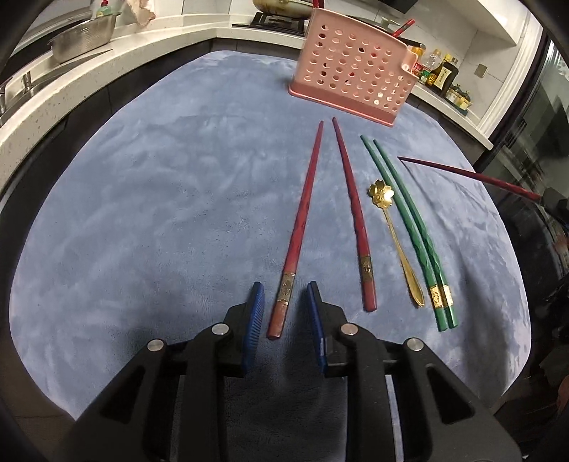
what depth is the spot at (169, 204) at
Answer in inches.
approximately 5.4 inches
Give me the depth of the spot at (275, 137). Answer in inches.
approximately 8.0 inches
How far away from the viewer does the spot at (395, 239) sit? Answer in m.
approximately 0.168 metres
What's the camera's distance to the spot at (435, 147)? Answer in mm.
approximately 336 millimetres
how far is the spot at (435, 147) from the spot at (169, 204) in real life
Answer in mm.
approximately 455 millimetres
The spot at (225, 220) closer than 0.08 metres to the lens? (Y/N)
N
